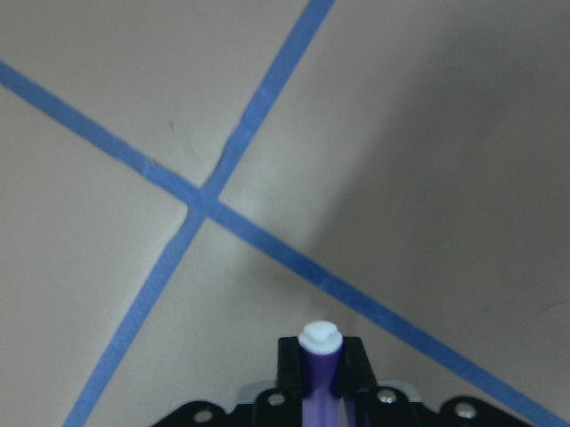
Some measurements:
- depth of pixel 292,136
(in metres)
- 0.194 m.
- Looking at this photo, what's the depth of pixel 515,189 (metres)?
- 0.194 m.
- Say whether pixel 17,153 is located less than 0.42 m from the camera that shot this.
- Yep.
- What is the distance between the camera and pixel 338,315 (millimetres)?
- 208 mm.
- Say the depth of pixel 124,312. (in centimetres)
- 21.2 cm.
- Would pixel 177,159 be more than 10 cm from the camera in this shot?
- Yep.
